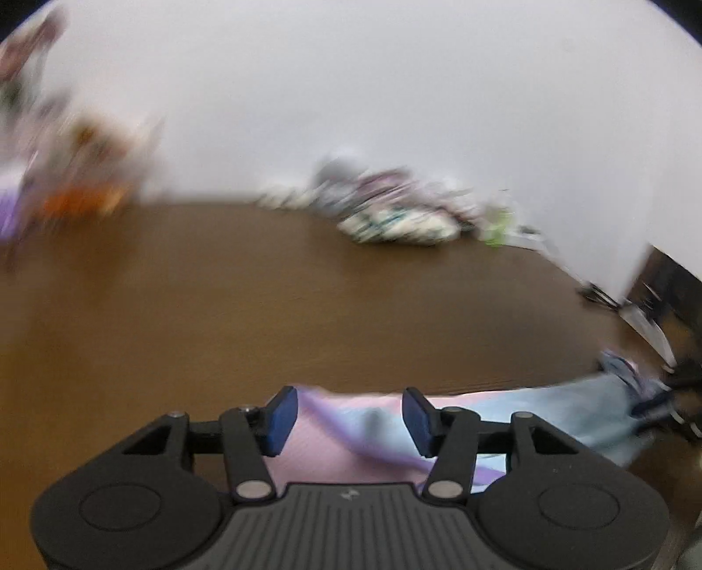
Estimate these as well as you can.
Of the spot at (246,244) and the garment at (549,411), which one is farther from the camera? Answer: The spot at (246,244)
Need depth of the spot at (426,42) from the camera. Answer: 50.8 cm
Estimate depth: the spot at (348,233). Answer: 50.0 cm
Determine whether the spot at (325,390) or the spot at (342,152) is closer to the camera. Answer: The spot at (325,390)
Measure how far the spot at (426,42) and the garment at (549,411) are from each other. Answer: 73.2 cm
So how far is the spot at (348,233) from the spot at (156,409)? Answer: 38.8 cm
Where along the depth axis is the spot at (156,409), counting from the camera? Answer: 19.0 cm
